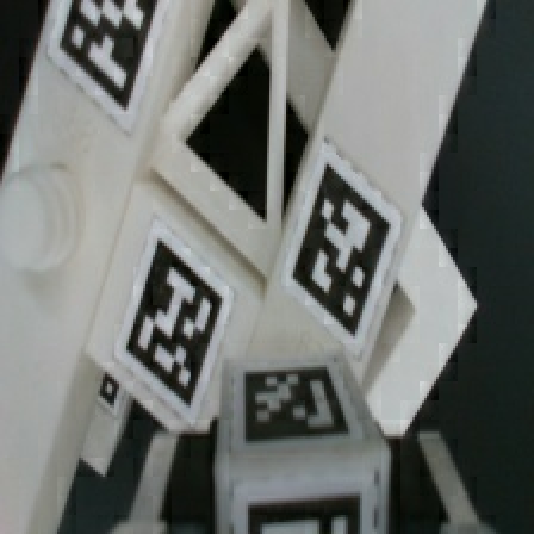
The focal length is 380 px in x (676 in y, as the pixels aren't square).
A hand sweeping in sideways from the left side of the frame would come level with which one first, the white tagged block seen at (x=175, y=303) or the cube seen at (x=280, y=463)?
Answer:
The white tagged block.
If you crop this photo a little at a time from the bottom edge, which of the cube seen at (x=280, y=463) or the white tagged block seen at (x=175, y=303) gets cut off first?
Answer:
The cube.
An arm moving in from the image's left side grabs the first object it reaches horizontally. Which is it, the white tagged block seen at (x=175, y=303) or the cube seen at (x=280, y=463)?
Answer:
The white tagged block.
